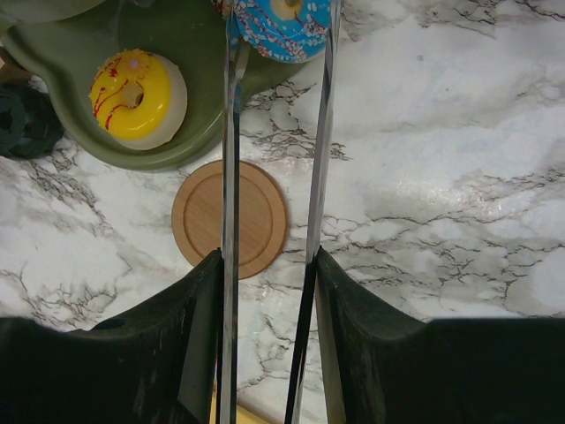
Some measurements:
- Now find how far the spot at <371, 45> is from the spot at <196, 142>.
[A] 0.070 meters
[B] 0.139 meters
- B
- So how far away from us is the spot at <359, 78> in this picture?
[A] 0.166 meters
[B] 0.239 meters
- B
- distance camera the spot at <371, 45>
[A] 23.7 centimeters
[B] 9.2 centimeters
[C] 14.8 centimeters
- A
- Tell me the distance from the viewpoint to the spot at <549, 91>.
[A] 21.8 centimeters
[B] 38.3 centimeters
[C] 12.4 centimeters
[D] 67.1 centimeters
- A
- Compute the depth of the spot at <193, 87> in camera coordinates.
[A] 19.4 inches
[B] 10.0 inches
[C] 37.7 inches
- B
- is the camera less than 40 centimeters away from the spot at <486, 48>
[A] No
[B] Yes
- B
